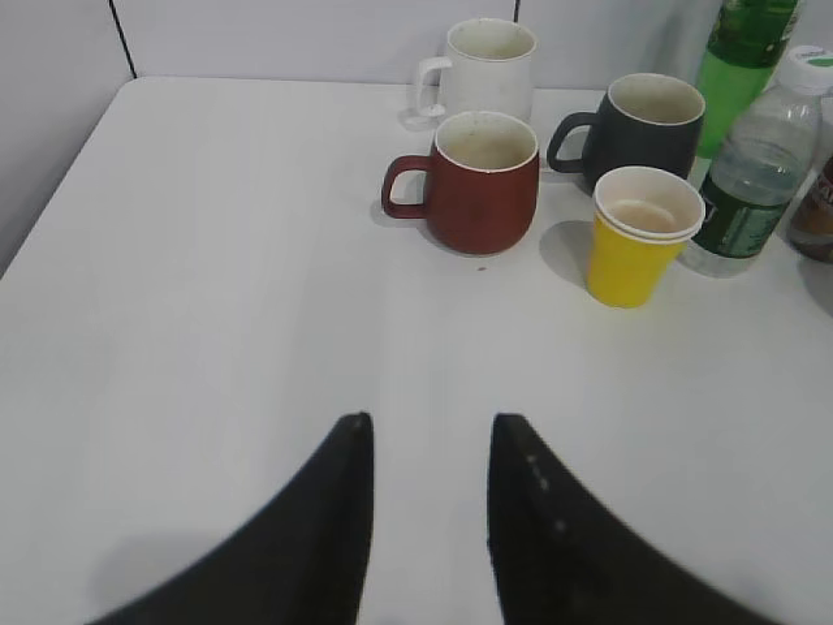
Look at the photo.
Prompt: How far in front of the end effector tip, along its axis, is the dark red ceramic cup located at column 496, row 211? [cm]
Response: 34.9

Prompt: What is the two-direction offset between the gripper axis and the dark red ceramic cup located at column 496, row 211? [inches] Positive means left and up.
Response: [-2.1, -1.4]

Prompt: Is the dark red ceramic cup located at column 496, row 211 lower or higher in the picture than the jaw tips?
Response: higher

